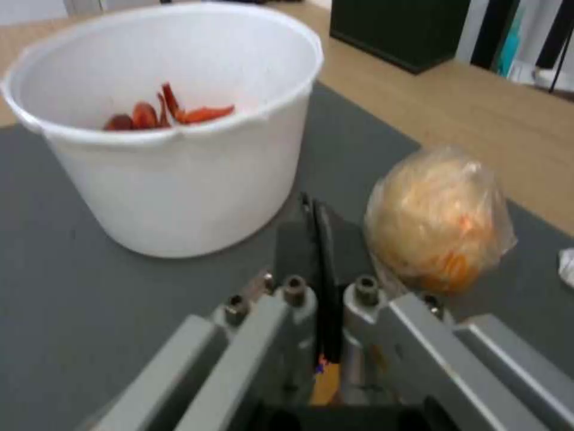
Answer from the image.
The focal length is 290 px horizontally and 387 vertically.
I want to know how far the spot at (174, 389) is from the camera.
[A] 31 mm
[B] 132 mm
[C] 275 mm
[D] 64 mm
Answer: D
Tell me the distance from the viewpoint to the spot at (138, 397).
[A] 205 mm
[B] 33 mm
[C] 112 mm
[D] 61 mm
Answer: D
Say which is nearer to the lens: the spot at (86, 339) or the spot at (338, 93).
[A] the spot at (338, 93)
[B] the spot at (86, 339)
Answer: B
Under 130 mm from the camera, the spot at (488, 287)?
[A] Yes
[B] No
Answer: B
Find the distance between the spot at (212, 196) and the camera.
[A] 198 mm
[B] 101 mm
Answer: A
